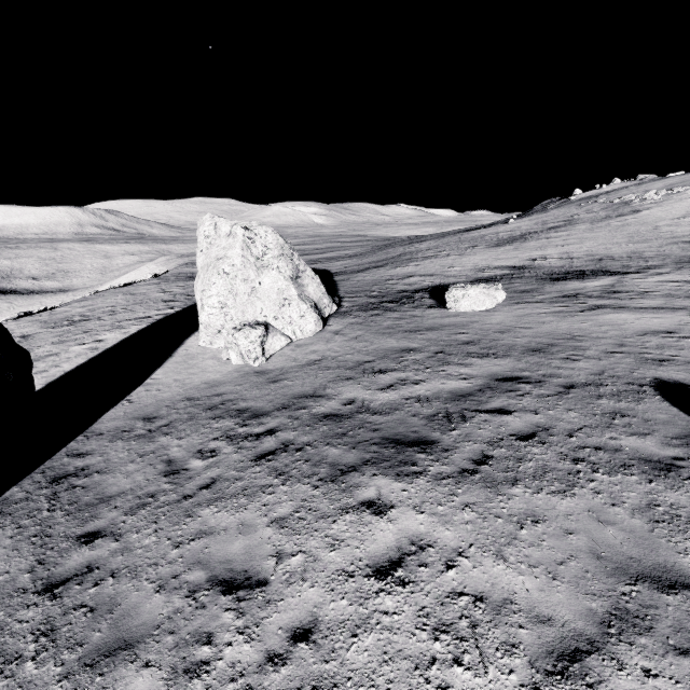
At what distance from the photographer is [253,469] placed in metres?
7.84

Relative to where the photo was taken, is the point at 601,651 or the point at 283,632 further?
the point at 283,632

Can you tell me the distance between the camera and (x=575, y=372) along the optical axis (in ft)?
32.0

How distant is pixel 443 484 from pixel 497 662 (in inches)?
101

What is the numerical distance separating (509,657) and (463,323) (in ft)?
40.4

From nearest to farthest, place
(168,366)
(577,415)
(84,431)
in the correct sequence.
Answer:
(577,415)
(84,431)
(168,366)

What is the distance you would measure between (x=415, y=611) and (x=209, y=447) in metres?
6.55

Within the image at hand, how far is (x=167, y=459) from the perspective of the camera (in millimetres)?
9094

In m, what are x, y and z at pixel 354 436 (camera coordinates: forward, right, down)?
(8.19, 0.22, 2.16)

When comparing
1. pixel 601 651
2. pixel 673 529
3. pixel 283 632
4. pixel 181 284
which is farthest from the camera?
pixel 181 284

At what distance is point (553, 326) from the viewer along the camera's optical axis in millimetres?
13477

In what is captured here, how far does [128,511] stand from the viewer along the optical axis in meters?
7.57

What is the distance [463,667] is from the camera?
3.90 meters

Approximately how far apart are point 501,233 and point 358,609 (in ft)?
150

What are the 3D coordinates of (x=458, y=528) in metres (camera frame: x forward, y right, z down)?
(5.36, 1.77, 2.85)

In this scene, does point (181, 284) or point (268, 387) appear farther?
point (181, 284)

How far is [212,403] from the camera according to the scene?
1177 cm

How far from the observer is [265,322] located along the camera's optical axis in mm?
14984

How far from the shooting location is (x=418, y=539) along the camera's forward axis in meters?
5.32

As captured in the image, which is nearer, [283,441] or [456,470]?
[456,470]

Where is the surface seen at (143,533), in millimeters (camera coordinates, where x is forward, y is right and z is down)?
(6840, -3986, 3730)

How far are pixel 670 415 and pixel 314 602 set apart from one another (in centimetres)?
826

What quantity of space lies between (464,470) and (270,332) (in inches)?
404
